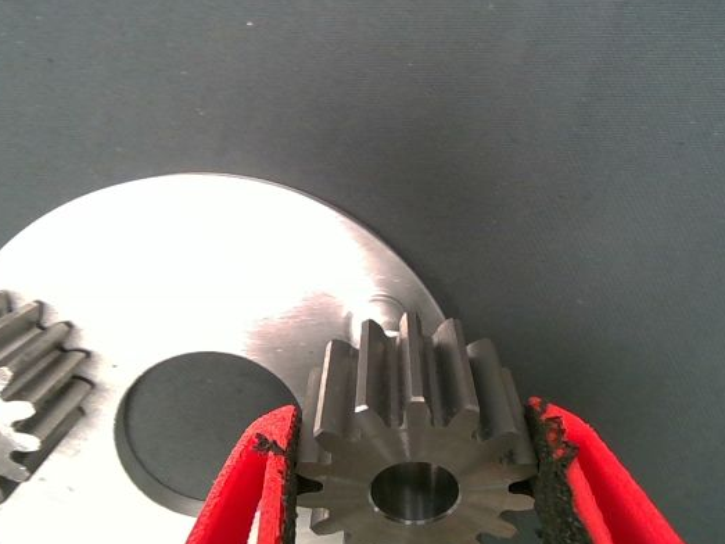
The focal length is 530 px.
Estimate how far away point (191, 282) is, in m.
0.131
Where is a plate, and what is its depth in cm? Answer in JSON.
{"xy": [219, 272], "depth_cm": 13.1}
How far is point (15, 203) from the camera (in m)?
0.131
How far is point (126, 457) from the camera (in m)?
0.148
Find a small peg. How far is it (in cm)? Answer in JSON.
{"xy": [380, 307], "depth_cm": 13.2}
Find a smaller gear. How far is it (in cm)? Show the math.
Position in the image: (413, 457)
Edge pixels: (314, 427), (534, 456)
Size in the image = √((534 − 314)² + (456 − 427)²) = 222 px
Physical size ≈ 3.5 cm
Distance from the camera = focal length × physical size ÷ size in the image = 530 × 3.5 ÷ 222 = 8.4 cm
